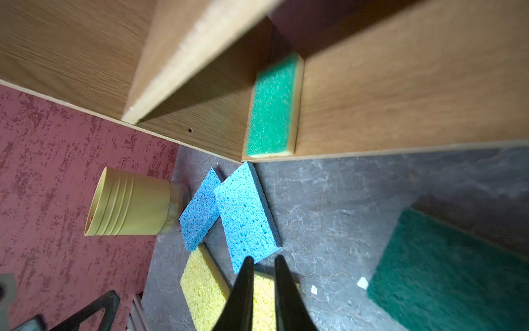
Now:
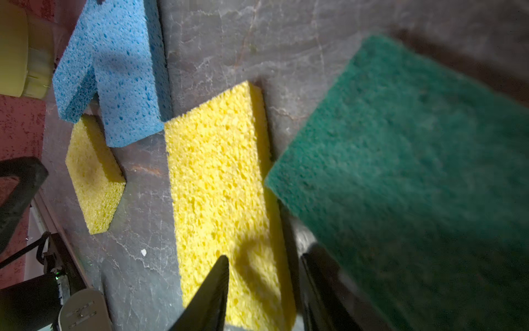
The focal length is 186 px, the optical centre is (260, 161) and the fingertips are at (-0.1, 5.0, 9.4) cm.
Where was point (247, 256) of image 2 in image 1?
out of view
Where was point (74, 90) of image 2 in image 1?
[198, 230]
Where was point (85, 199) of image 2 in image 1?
[200, 317]
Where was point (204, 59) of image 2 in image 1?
[294, 206]
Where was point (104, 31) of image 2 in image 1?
[227, 195]
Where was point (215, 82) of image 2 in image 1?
[305, 221]
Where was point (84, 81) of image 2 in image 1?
[206, 223]
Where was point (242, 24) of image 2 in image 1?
[318, 187]
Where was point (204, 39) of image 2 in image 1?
[292, 194]
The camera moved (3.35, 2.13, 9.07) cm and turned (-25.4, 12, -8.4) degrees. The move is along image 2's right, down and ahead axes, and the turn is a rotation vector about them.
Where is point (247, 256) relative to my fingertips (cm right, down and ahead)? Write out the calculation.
Match in image 1: out of view, so can't triangulate
Depth ≈ 9.7 cm
Right of the camera ≈ -0.7 cm
Down from the camera ≈ 4.7 cm
From the fingertips = (right, down, depth) − fingertips = (-0.7, 4.7, 9.7) − (-0.1, 5.0, 9.4) = (-0.6, -0.3, 0.3) cm
Between the fingers? yes
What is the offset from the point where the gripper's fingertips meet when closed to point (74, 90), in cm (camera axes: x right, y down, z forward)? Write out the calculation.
Match in image 1: (198, 230)
Lens distortion: small
Without the rotation = (198, 230) rotated by (25.4, -12, 8.4) degrees = (151, 134)
Disparity in x = 151 − 74 = 77 px
Pixels from centre = 151 − 260 = -109 px
Depth = (focal length × move right − pixels from centre × move ahead) ÷ disparity = (186 × 3.35 − (-109) × 9.07) ÷ 77 = (623.1 − (-988.63)) ÷ 77 = 1611.73 ÷ 77 = 20.9 cm
Right of the camera ≈ -21.0 cm
Down from the camera ≈ -7.4 cm
From the fingertips = (right, down, depth) − fingertips = (-21.0, -7.4, 20.9) − (-0.1, 5.0, 9.4) = (-20.9, -12.4, 11.5) cm
Between the fingers? no
